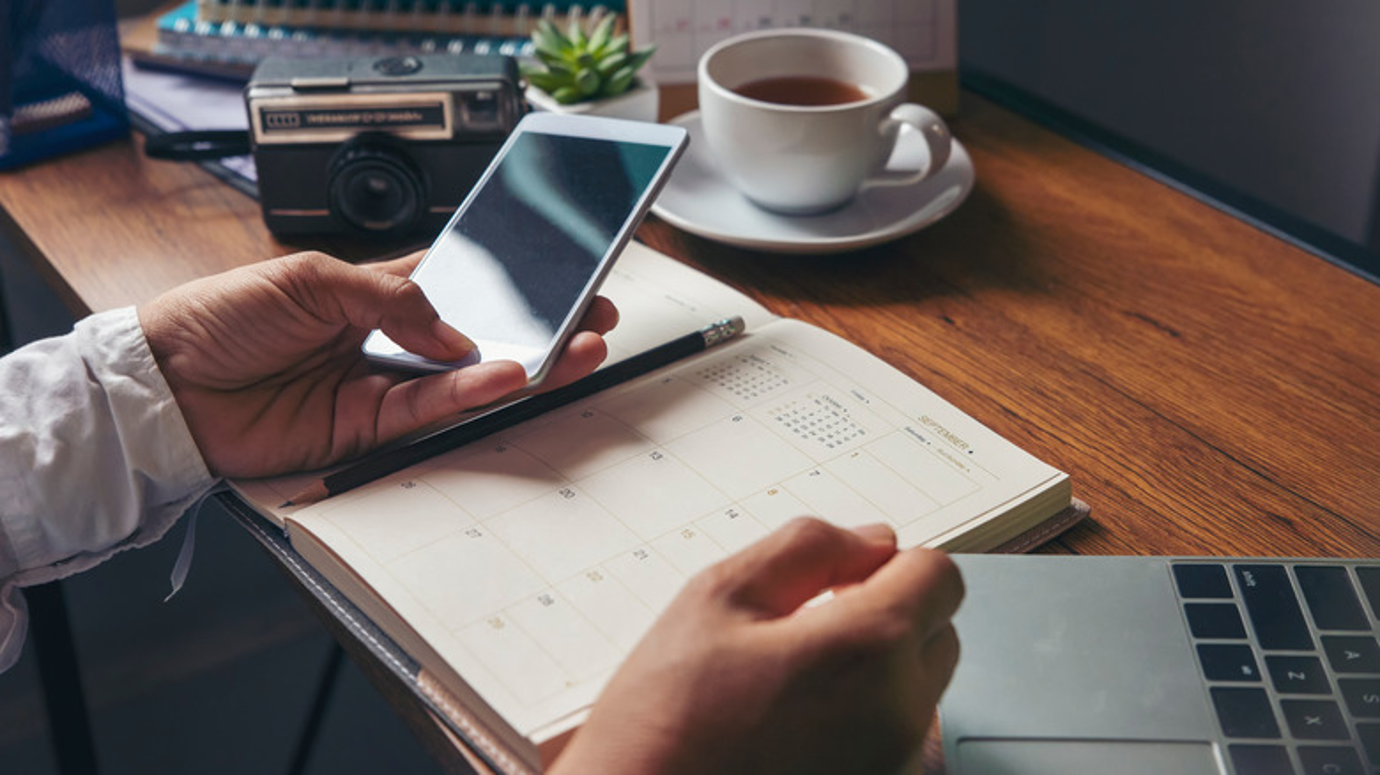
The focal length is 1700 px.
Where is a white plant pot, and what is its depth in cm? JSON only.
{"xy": [605, 107], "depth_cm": 75.9}
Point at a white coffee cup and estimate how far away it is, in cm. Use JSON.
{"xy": [811, 131], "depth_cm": 69.4}
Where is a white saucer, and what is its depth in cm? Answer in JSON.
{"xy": [807, 232], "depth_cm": 72.0}
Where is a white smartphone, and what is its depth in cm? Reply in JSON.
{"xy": [538, 237], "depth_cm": 64.3}
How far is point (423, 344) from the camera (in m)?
0.610
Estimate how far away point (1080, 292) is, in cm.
69.6
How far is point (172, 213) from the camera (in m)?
0.750
